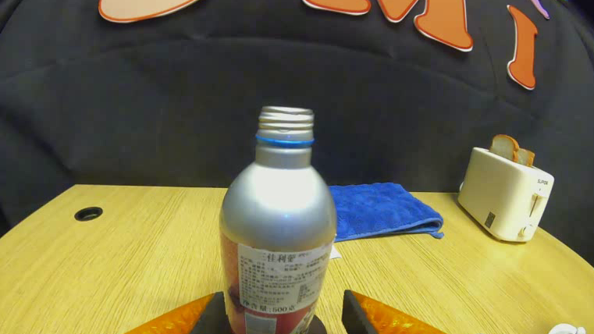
> In this image, which is closer: the spot at pixel (x=413, y=131) or the spot at pixel (x=289, y=320)?
The spot at pixel (x=289, y=320)
> Depth to the spot at pixel (x=437, y=287), please.
20.1 centimetres
> Please compute the straight-line distance between the spot at pixel (x=364, y=60) and the spot at pixel (x=477, y=262).
36.8 centimetres
> Which is closer to where the photo was taken from, the spot at pixel (x=307, y=54) or the spot at pixel (x=477, y=262)?
The spot at pixel (x=477, y=262)
> Say the depth of the spot at pixel (x=116, y=167).
35.2 centimetres
> Tell me the distance from the viewpoint to the spot at pixel (x=364, y=60).
35.0 centimetres
> Compute the norm of the vector from the spot at pixel (x=307, y=54) to the spot at pixel (x=413, y=131).
24.0 centimetres
> If I drew a straight line from the spot at pixel (x=437, y=287) to the spot at pixel (x=289, y=320), how long would it be?
19.3 centimetres
